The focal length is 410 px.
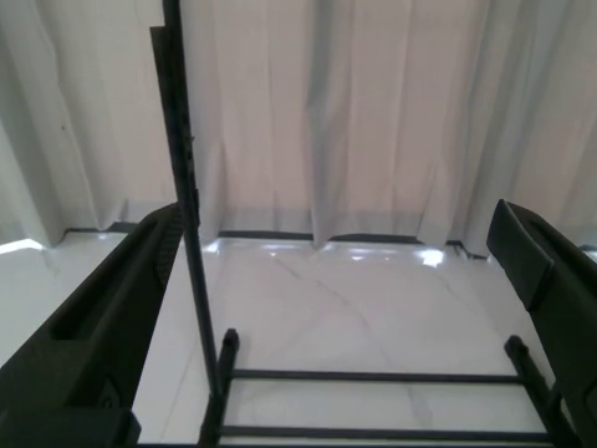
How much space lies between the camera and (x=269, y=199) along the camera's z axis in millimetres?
1433

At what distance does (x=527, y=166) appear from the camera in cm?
128.1

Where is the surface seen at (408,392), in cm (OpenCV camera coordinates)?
(25.2, 38.5, 91.2)

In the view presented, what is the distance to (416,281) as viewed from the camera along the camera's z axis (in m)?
1.274

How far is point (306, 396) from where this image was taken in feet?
2.947

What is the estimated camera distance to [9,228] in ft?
4.518

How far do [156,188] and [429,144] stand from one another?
936 millimetres

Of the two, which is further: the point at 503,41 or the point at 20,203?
the point at 20,203

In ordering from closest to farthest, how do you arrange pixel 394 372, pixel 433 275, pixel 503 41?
pixel 394 372
pixel 503 41
pixel 433 275

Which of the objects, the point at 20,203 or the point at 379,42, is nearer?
the point at 379,42

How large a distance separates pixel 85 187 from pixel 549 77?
1495 millimetres

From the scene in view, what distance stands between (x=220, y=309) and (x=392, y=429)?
552 millimetres

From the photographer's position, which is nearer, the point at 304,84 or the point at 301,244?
the point at 304,84

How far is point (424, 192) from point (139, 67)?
98.6cm

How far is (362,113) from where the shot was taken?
1287mm

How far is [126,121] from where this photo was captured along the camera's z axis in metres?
1.287

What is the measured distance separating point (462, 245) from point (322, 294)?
1.866ft

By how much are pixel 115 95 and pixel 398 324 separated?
108.3 centimetres

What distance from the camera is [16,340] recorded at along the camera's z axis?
1.026 metres

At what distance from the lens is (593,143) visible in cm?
122.0

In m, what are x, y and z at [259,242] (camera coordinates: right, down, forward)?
(-0.137, 0.065, 1.444)

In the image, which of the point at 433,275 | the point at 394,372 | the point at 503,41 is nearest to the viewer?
the point at 394,372

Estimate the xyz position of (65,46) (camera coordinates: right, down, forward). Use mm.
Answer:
(-675, -515, 1174)
